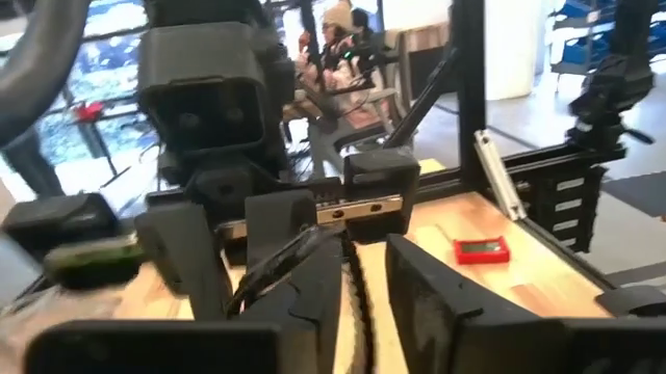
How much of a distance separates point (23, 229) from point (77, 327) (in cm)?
14.7

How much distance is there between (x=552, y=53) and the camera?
368.0 centimetres

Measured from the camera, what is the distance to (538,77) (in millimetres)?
3830

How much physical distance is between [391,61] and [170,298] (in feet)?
6.234

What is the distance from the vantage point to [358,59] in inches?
76.83

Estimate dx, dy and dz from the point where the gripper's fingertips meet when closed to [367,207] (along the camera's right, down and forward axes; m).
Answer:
(0.006, -0.010, 0.062)

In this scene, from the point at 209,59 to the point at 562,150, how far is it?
67.8cm

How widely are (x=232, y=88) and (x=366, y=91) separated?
2.022m

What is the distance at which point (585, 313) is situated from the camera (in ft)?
1.063

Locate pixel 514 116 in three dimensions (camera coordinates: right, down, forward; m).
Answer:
(1.768, -0.723, 3.300)

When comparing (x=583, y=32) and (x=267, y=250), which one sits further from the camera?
(x=583, y=32)

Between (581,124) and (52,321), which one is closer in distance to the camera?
(52,321)

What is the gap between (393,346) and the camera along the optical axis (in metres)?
0.330

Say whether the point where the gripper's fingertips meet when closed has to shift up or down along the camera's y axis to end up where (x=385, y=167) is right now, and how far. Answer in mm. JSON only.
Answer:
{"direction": "up", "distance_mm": 30}

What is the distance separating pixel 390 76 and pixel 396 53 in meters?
0.136

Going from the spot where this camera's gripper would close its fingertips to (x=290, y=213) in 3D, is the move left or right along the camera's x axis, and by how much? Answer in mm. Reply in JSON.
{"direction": "left", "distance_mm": 29}

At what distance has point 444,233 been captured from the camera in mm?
490

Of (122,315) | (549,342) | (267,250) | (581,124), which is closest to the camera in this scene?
(549,342)

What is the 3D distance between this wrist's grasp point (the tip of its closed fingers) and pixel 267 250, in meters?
0.051

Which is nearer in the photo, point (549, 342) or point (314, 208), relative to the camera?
point (549, 342)

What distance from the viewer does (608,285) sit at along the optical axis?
1.143ft

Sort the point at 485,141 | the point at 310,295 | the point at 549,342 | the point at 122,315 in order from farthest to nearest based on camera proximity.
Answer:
the point at 485,141 → the point at 122,315 → the point at 310,295 → the point at 549,342

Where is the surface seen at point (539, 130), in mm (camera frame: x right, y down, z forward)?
(1733, -508, 2836)

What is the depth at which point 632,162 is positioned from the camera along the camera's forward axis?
2150mm

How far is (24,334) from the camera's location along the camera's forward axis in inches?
14.93

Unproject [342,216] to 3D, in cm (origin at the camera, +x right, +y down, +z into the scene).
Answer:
(0.4, 1.4, 17.2)

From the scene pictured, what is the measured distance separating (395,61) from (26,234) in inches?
83.70
